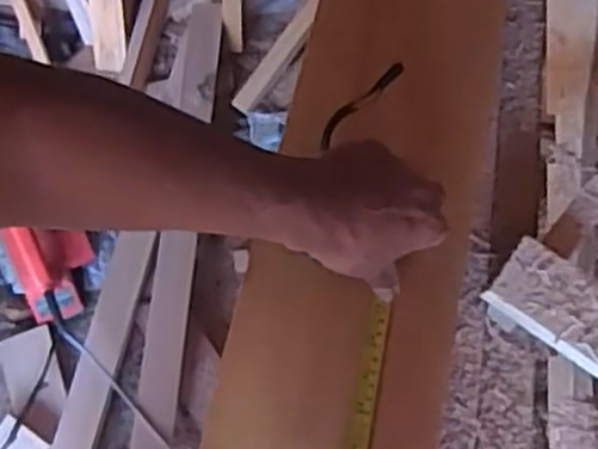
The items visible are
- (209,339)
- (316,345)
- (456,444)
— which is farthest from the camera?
(209,339)

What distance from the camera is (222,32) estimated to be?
159.1 cm

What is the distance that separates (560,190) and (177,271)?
2.195 feet

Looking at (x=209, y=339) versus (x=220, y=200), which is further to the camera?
(x=209, y=339)

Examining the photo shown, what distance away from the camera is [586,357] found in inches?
28.77

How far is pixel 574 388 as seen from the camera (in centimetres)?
114.3

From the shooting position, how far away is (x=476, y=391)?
755 mm

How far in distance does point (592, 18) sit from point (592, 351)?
1.382 feet

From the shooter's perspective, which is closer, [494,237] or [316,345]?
[316,345]

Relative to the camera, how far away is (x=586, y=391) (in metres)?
1.14

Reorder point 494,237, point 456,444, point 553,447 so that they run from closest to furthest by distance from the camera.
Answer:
point 456,444 < point 494,237 < point 553,447

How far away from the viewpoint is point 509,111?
881mm

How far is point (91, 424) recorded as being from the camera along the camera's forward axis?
4.266 feet

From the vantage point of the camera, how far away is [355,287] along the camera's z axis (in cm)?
65.3

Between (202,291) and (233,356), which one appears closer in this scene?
(233,356)

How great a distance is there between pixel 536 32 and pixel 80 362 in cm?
83.1

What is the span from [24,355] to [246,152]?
97.8 cm

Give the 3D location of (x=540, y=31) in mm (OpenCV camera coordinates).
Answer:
(256, -205, 916)

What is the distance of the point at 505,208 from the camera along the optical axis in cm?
85.6

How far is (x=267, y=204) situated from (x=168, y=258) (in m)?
0.96

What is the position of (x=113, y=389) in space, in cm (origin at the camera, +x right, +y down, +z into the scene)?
(-28.3, 25.2, 131.9)

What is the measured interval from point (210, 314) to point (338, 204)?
863 millimetres

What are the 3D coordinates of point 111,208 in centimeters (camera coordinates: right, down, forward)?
(-9.6, -0.8, 43.9)
